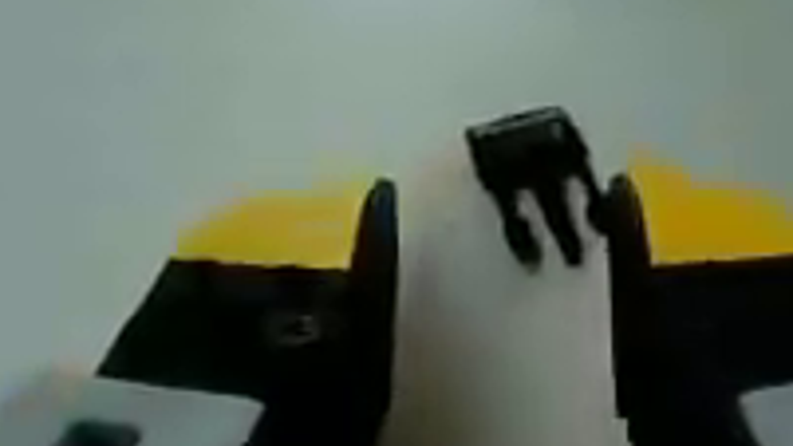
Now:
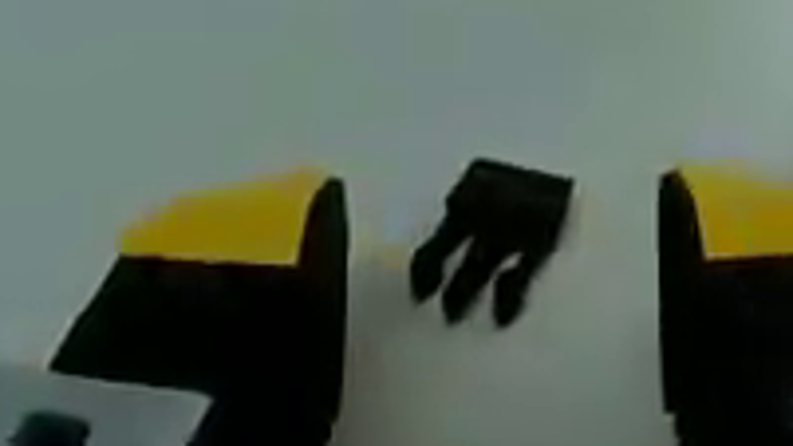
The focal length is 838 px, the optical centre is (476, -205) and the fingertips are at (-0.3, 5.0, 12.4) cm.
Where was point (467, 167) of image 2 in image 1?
[465, 144]
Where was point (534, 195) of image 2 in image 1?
[536, 135]
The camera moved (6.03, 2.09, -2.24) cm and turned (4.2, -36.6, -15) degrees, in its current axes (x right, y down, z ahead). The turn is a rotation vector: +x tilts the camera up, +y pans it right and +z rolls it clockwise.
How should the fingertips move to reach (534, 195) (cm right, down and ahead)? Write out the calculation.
Same point in image 1: (536, 135)
Lens distortion: significant, but it mostly cancels in the depth
Without the rotation = (536, 135) rotated by (-4.2, 36.6, 15) degrees = (1055, 404)
Parallax in x = 1055 - 534 = 521 px
Pixels from centre = 1055 - 476 = 579 px
Depth = (focal length * move right - pixels from centre * move ahead) / parallax = (838 * 6.03 - 579 * (-2.24)) / 521 = (5053.14 - (-1296.96)) / 521 = 6350.1 / 521 = 12.2 cm
Right of the camera ≈ 0.9 cm
Down from the camera ≈ 6.3 cm
Offset = (right, down, depth) - fingertips = (0.9, 6.3, 12.2) - (-0.3, 5.0, 12.4) = (1.2, 1.3, -0.2) cm
If I closed now, would that point be between the fingertips? maybe
